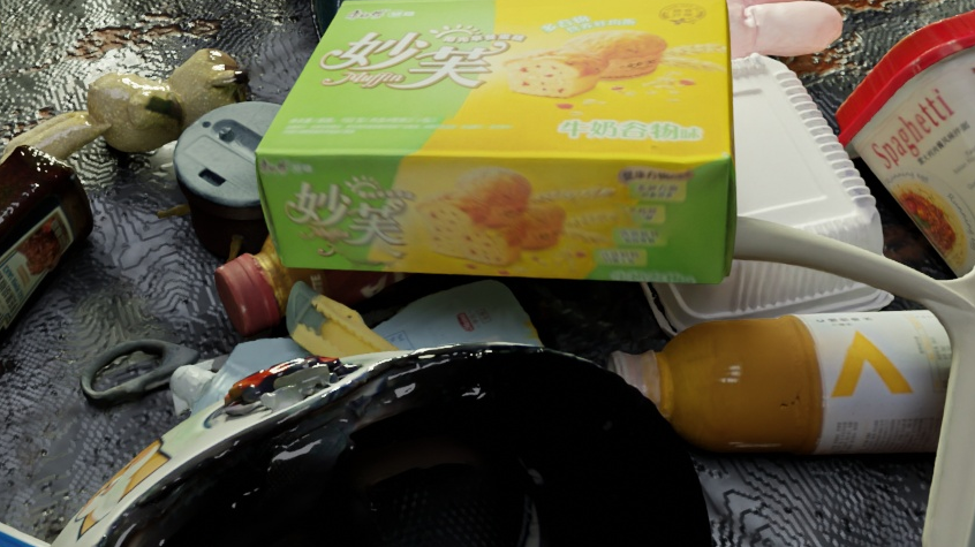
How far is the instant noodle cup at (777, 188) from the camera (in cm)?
59.4
